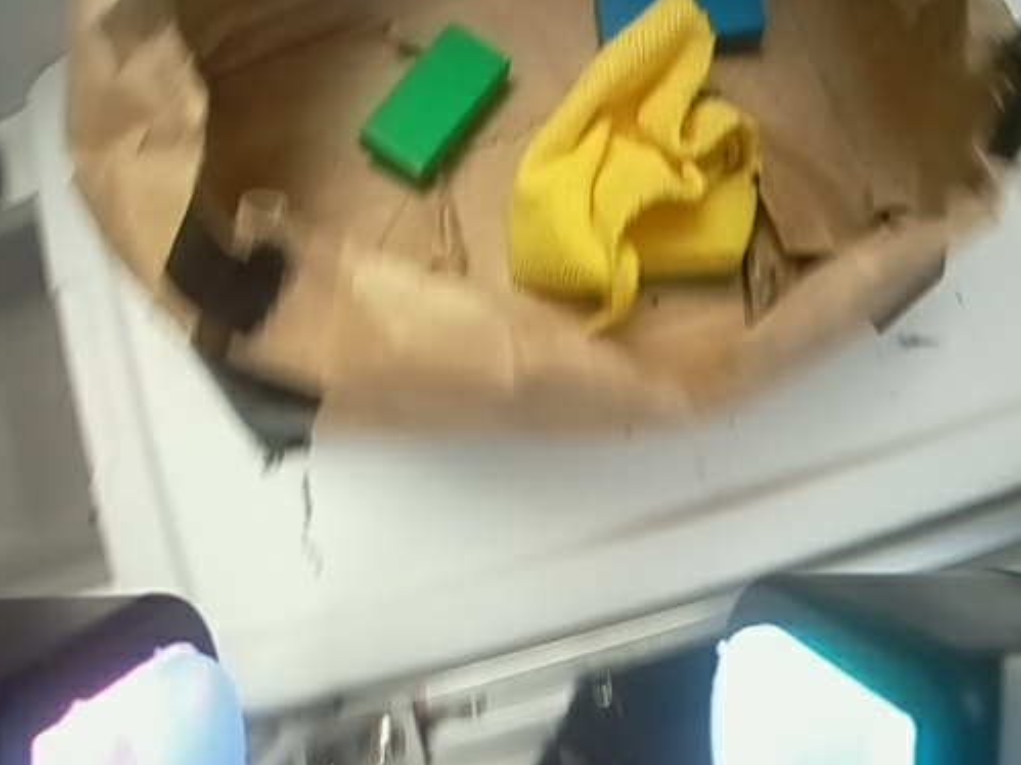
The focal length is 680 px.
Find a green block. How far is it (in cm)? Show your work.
Pixel: (436, 99)
Endpoints: (404, 76), (467, 126)
Apparent span = sqrt((467 - 404)^2 + (126 - 76)^2) = 80 px
Real span: about 3.2 cm
Distance = focal length * real span / apparent span = 680 * 3.2 / 80 = 27.2 cm
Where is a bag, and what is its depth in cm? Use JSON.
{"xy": [238, 43], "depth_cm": 27.8}
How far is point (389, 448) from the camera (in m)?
0.263
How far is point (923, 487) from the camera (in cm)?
23.3
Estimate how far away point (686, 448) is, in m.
0.248
